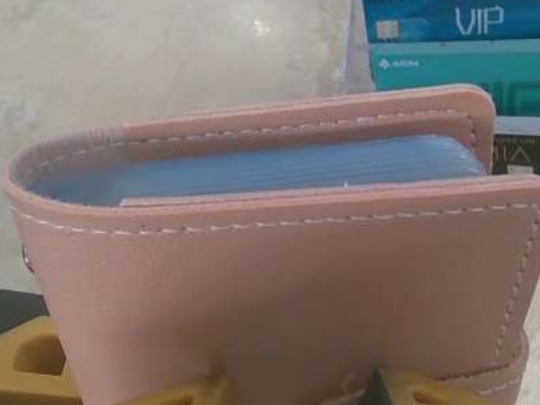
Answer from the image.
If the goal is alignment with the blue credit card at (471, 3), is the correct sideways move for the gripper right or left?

right

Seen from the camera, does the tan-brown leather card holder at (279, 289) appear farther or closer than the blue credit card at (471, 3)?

closer

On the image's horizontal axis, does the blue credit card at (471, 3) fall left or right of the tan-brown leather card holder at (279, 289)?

right

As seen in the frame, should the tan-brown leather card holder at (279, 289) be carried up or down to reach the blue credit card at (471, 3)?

up

